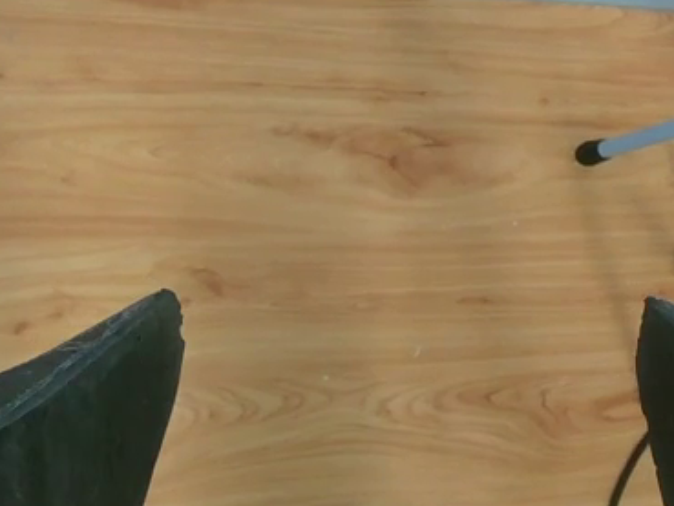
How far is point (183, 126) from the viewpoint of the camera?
558 mm

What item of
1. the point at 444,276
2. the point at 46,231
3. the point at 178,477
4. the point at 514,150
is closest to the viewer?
the point at 178,477

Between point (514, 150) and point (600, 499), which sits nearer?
point (600, 499)

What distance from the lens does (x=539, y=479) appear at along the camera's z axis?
519 millimetres

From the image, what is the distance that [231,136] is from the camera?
56.1 centimetres

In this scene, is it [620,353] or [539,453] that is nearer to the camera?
[539,453]

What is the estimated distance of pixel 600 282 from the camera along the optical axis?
57.6cm

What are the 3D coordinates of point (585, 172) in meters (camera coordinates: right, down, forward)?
(0.196, -0.063, 0.605)

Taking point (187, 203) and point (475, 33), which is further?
point (475, 33)

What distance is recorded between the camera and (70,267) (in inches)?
20.17

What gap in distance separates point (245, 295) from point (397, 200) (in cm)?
12.9

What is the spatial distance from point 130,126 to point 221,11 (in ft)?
0.385

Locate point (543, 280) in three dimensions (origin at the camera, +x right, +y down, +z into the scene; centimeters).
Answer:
(15.2, 2.0, 56.8)

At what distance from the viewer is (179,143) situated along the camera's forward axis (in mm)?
553

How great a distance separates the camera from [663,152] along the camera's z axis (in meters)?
0.625

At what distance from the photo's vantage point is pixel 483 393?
0.533 metres

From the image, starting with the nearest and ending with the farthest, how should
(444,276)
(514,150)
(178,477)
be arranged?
(178,477)
(444,276)
(514,150)

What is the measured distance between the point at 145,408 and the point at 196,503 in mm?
371

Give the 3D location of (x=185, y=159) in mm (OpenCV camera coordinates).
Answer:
(-102, -64, 550)

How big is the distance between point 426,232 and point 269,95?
0.151 m

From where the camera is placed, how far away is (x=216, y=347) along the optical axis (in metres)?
0.512

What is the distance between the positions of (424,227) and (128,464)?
1.481 ft

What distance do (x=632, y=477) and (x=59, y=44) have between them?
0.496 m
